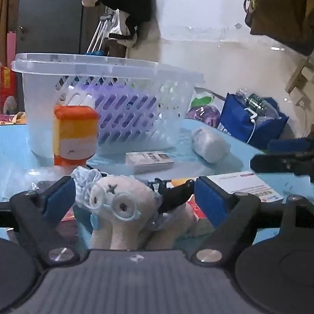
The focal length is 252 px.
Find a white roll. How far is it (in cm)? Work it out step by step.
Location: (210, 149)
Opposite edges: (198, 154), (219, 134)
Apparent size = sqrt((219 - 198)**2 + (154 - 134)**2) = 29 px
Real size ~ 4.4 cm
Distance from the camera = focal length * real size / apparent size = 252 * 4.4 / 29 = 38.2 cm
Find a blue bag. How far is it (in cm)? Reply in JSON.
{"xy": [252, 120], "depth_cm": 79.9}
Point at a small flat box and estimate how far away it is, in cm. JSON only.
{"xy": [149, 161], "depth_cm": 32.5}
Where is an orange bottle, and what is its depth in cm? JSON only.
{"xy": [76, 135], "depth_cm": 26.5}
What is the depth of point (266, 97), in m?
0.876
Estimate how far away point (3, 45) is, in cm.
231.5
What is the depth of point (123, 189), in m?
0.163
